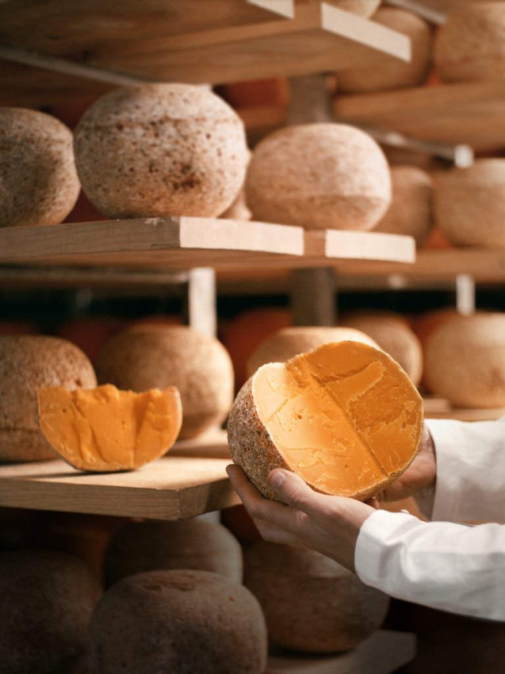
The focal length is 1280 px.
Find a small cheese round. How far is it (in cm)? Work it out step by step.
Location: (160, 152)
Opposite edges: (74, 149), (248, 153)
Apparent span = √((248 − 74)² + (153 − 149)²) = 174 px
Actual span ≈ 20.0 cm
Distance = focal length × actual span / apparent span = 1280 × 20.0 / 174 = 147.1 cm
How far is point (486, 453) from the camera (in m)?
1.63
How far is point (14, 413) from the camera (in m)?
1.59
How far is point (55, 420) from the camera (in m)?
1.51
